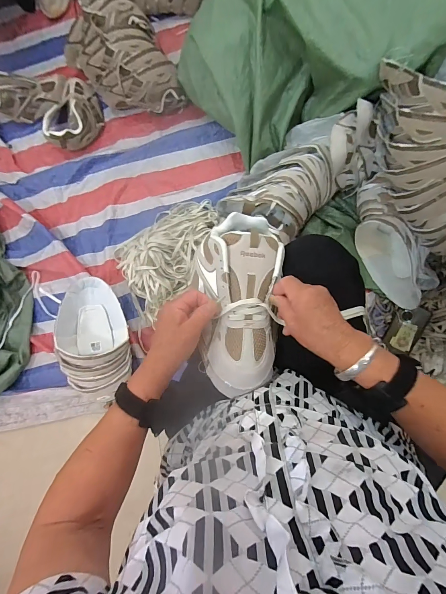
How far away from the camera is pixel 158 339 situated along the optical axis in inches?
14.21

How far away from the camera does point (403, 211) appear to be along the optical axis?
0.591m

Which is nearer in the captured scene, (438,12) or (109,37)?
(438,12)

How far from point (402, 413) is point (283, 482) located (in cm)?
17.1

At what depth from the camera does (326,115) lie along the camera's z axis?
753 millimetres

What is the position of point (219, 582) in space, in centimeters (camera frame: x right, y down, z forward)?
(-0.2, 16.9, 16.2)

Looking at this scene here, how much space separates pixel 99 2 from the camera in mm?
838

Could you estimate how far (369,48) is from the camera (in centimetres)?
61.9

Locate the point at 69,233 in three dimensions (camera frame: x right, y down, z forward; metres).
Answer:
(-0.478, -0.194, 0.939)

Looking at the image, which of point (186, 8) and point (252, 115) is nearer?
point (252, 115)

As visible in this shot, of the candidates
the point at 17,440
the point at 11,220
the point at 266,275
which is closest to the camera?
the point at 266,275

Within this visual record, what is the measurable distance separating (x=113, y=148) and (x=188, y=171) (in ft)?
0.818

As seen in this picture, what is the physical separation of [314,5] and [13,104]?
899mm

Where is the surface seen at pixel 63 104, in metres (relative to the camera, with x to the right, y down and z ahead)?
(-0.504, -0.610, 0.972)

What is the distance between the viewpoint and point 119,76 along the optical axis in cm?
84.9

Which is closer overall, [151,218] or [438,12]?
[438,12]

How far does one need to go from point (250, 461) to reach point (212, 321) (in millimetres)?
203

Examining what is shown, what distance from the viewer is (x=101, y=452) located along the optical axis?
310mm

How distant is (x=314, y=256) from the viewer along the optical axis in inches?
19.22

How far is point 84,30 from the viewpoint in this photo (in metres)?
0.864

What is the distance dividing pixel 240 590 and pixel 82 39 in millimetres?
1235

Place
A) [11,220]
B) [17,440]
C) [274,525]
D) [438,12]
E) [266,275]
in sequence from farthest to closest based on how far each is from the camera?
[11,220], [17,440], [438,12], [266,275], [274,525]

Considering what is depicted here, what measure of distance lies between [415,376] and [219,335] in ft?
0.792
